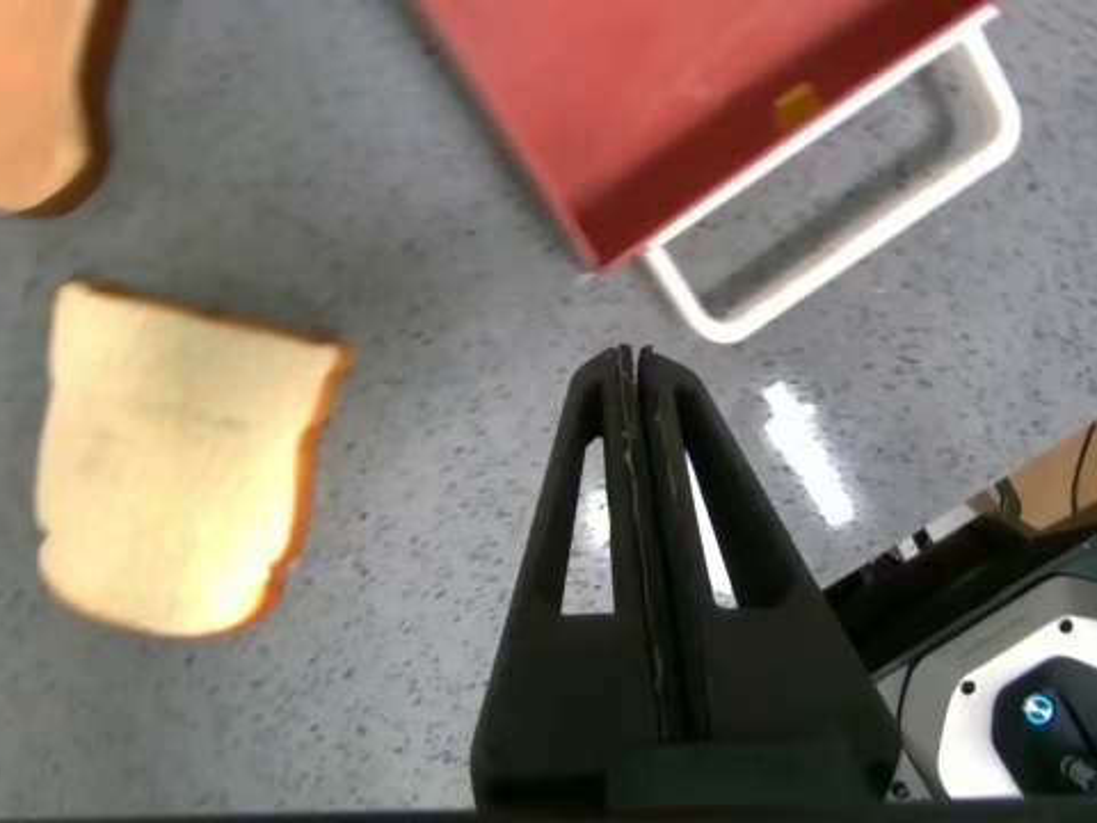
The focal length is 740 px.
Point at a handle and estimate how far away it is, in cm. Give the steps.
Position in the image: (876, 227)
Edge pixels: (672, 303), (1004, 76)
Span in pixels = sqrt((1004 - 672)^2 + (303 - 76)^2) = 402 px
True span ≈ 15.3 cm
Depth = focal length * true span / span in pixels = 740 * 15.3 / 402 = 28.2 cm
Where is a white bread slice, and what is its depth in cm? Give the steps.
Position in the image: (190, 392)
Edge pixels: (132, 627), (206, 315)
Span in pixels = sqrt((206 - 132)^2 + (627 - 315)^2) = 321 px
True span ≈ 13.0 cm
Depth = focal length * true span / span in pixels = 740 * 13.0 / 321 = 30.0 cm
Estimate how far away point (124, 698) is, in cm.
31.9
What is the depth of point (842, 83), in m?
0.272
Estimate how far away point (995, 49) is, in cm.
30.7
